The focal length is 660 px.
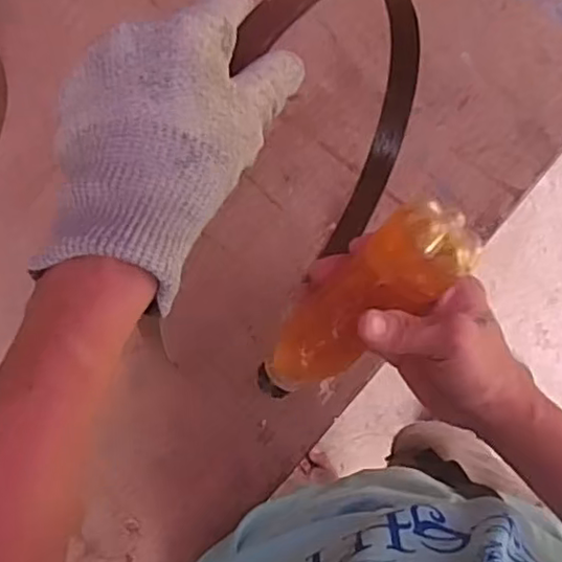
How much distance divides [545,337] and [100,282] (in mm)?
1248

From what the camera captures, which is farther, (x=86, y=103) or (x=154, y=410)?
(x=154, y=410)

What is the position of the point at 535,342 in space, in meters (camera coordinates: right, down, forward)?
(0.502, 0.129, 1.357)

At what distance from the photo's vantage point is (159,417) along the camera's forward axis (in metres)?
0.55

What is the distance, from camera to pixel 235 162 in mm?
290

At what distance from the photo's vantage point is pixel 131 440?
54.6 cm

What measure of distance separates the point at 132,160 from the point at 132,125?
1.4 centimetres

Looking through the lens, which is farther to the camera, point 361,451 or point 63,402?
point 361,451

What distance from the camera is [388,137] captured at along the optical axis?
539mm

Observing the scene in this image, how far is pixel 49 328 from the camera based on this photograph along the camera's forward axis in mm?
269

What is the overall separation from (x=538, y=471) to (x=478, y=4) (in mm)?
428

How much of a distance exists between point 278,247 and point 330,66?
173 mm

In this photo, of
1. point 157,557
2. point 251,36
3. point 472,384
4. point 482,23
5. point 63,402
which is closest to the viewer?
point 63,402

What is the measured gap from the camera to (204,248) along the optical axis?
0.58 metres

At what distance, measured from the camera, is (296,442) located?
1.821ft

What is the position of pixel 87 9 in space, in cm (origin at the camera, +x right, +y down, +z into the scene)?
(-18.5, -25.3, 62.9)

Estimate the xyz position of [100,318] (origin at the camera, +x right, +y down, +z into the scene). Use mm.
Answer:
(-76, 16, 268)

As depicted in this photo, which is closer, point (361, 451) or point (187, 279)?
point (187, 279)

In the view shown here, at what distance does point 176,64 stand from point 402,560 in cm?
27.3

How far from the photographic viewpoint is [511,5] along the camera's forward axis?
0.64m

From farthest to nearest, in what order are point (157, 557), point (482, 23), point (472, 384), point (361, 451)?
point (361, 451)
point (482, 23)
point (157, 557)
point (472, 384)

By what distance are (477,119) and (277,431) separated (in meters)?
0.32

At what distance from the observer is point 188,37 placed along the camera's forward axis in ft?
0.88
